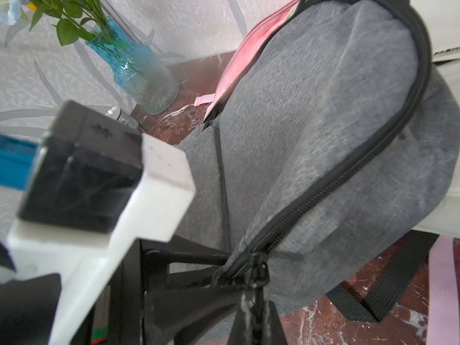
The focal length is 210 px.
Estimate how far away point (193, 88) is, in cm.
57.9
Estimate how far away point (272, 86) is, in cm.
19.0
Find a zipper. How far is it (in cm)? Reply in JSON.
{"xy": [371, 146], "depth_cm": 9.7}
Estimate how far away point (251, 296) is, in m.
0.094
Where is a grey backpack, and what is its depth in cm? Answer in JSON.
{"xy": [321, 150], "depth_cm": 10.5}
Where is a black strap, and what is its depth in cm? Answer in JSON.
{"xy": [371, 309], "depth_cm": 23.2}
